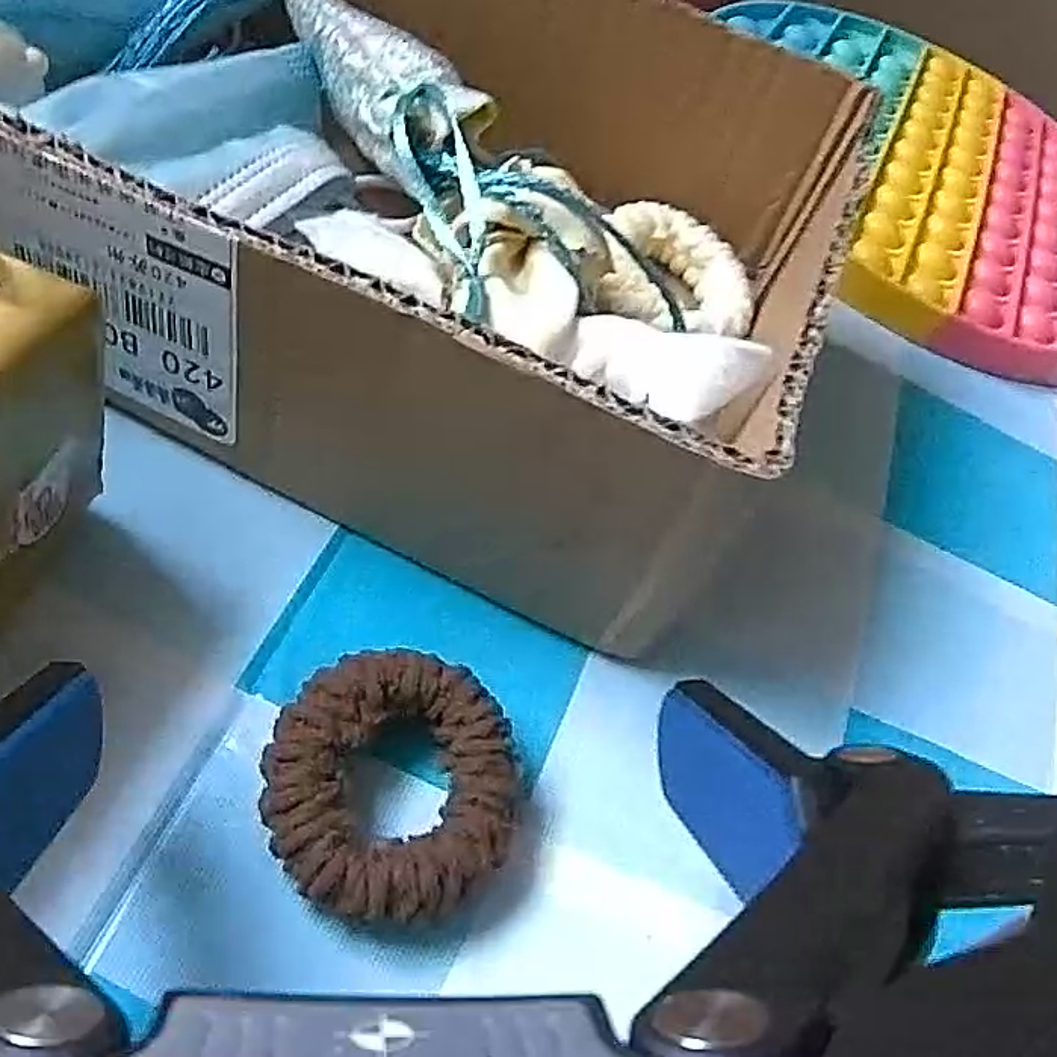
Q1. To reach the rainbow pop-it toy, which way would the brown scrunchie need to slide across the image, right or left?
A1. right

Q2. Going from the brown scrunchie at pixel (x=357, y=876) to the cardboard box at pixel (x=592, y=514), what are the camera-frame left/right, up/down and forward/back distances? [millimeters] Use signs: + is right and up and forward.
A2. [38, 54, 22]

Q3. Is the brown scrunchie under 20mm wide? Reply YES or NO.
A3. NO

